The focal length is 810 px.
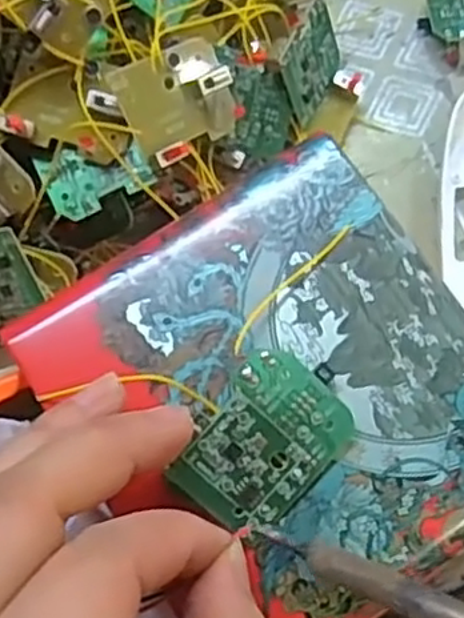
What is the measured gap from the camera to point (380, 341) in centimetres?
21.4

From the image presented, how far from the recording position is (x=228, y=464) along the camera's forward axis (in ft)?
0.650

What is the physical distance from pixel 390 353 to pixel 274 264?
40mm

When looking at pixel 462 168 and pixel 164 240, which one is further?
pixel 462 168

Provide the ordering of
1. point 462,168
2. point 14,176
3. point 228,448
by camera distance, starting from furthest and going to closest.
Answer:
point 462,168 > point 14,176 > point 228,448

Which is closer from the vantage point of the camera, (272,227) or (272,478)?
(272,478)

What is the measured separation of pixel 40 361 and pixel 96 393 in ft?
0.104

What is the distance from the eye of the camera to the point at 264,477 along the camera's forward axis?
0.200m

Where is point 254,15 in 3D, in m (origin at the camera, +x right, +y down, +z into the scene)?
(0.009, -0.107, 0.305)

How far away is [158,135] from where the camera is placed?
0.286 m

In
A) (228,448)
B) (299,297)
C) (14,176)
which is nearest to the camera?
(228,448)

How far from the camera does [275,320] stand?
218 millimetres

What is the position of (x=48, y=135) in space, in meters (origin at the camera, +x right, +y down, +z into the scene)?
(-0.062, -0.059, 0.290)

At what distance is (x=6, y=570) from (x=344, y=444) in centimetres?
8.8

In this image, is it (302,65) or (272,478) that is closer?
(272,478)

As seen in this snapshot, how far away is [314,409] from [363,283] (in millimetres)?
39

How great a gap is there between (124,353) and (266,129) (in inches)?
5.16

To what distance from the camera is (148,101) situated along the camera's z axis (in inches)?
11.18

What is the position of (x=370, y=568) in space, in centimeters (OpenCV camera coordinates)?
(3.1, 5.9, 18.0)

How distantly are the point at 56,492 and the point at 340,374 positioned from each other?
0.081 metres

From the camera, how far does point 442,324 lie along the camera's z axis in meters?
0.214

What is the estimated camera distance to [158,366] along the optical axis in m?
0.217

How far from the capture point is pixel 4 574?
0.508ft
